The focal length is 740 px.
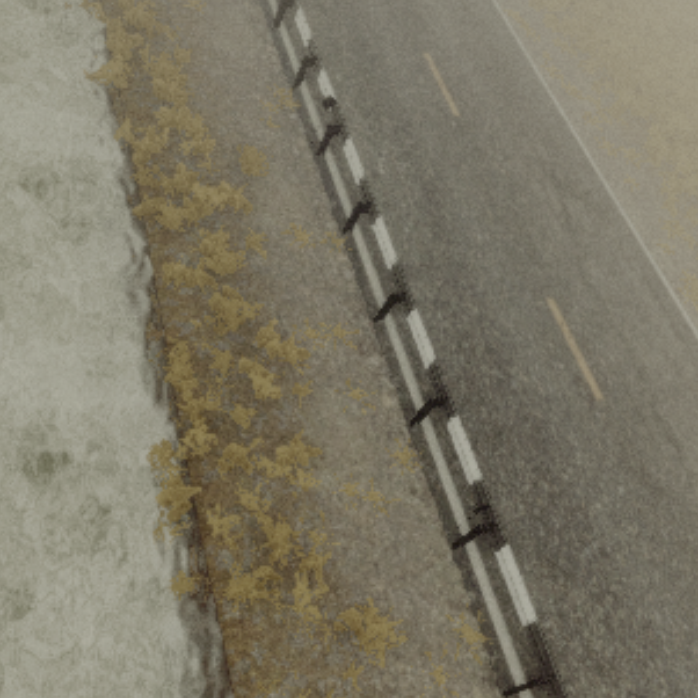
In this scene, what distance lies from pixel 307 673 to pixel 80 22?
13.2 m

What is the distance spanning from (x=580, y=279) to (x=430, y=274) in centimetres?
355

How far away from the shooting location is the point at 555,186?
16726 millimetres

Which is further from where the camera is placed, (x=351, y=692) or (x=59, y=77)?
(x=59, y=77)

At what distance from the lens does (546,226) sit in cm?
1575

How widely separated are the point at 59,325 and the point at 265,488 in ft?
13.4

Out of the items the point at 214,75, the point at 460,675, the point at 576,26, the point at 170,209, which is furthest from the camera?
the point at 576,26

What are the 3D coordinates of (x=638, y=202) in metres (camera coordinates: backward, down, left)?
(-18.08, -3.63, -7.14)

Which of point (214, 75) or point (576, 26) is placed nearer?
point (214, 75)

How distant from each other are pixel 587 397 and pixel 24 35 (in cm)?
1290

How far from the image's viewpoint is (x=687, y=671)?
11078mm

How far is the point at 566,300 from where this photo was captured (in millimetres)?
14644

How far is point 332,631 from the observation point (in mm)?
9832

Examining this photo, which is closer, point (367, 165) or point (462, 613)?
point (462, 613)

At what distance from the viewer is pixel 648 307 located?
15.6 meters

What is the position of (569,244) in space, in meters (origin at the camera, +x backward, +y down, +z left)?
(-15.68, -2.25, -4.69)

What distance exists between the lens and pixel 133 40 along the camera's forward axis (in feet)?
48.2

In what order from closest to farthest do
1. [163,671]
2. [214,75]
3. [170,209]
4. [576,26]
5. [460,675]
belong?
1. [163,671]
2. [460,675]
3. [170,209]
4. [214,75]
5. [576,26]

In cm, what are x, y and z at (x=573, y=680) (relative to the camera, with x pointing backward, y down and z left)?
(-1044, 451, -308)

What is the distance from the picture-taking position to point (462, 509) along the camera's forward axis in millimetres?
11336

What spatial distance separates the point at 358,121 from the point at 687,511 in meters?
9.78

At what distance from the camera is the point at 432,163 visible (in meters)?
15.5

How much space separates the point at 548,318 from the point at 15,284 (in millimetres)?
9391
